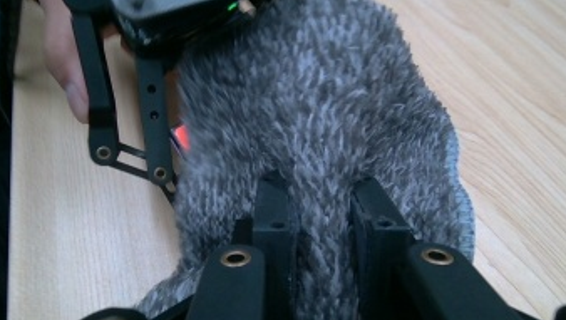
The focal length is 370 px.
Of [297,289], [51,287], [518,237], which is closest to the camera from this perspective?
[297,289]

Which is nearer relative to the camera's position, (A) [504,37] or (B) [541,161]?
(B) [541,161]

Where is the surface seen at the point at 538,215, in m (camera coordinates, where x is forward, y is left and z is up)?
(0.213, -0.152, -0.033)

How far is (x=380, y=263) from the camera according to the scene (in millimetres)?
72

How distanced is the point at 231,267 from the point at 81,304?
0.14 metres

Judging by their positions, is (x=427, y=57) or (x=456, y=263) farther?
(x=427, y=57)

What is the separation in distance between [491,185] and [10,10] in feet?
1.00

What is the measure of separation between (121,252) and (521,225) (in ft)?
0.73

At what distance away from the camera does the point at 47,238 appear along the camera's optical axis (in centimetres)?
18.6

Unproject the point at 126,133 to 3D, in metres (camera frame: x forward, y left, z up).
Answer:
(0.229, 0.098, 0.017)

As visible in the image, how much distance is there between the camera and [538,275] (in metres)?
0.19

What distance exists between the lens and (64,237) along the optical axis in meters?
0.19

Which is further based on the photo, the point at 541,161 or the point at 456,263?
the point at 541,161

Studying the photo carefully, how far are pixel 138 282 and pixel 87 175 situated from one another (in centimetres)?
7.4

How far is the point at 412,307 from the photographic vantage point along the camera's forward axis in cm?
6.4

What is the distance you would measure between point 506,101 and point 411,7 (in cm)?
12.4

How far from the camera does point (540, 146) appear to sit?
0.806ft

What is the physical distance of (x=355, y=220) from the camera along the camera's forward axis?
8.0cm

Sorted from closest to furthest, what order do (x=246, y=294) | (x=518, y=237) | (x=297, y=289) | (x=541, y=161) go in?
(x=246, y=294) → (x=297, y=289) → (x=518, y=237) → (x=541, y=161)

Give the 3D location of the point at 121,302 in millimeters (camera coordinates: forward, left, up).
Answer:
(171, 77, -68)

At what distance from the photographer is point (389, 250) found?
72mm

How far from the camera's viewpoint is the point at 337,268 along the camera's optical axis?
78 millimetres

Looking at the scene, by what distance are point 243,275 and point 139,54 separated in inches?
4.23
